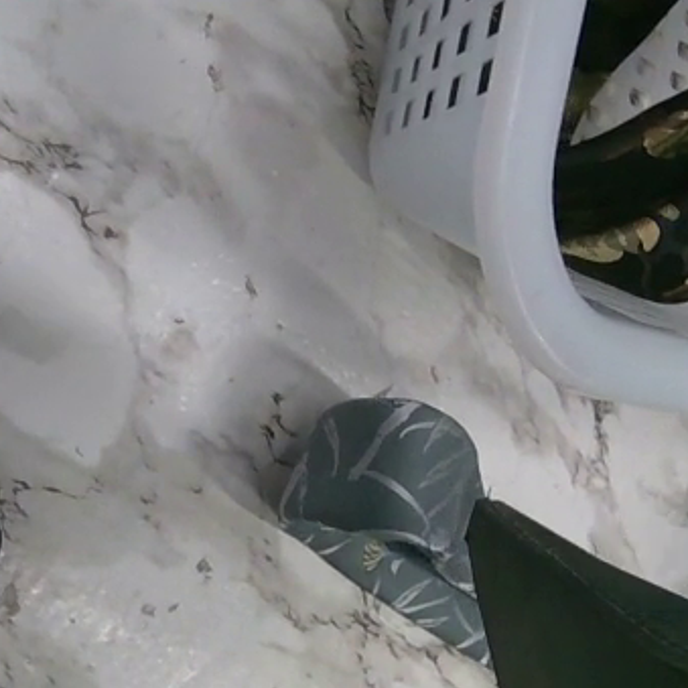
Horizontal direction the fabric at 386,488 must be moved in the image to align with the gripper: left.
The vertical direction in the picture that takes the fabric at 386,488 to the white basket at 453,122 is up.
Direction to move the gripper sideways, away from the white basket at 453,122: left.
